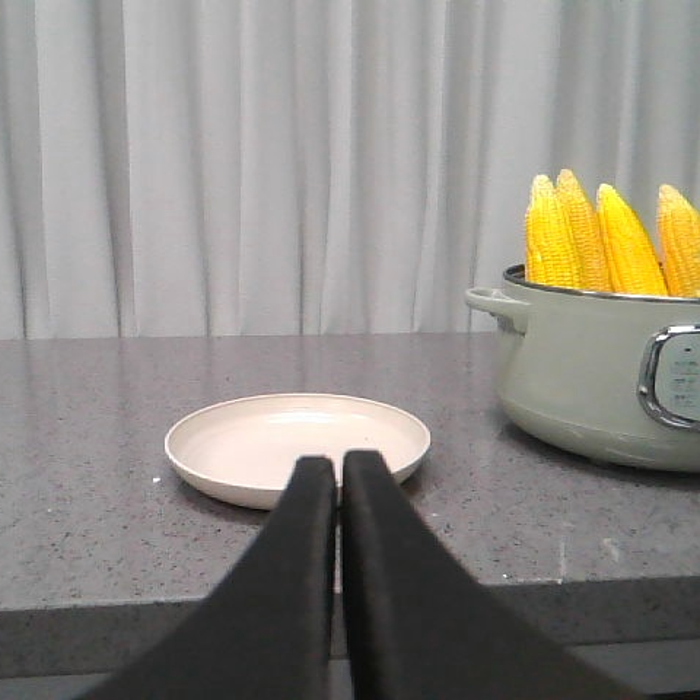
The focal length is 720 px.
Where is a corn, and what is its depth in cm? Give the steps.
Location: (621, 241)
Endpoints: (604, 247), (647, 236)
Size in the image = sqrt((647 - 604)^2 + (247 - 236)^2) = 44 px
Physical size ≈ 3.9 cm
Distance from the camera = focal length * physical size / size in the image = 720 * 3.9 / 44 = 63.8 cm
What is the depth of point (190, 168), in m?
0.964
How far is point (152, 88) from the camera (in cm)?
93.0
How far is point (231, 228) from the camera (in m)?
0.990
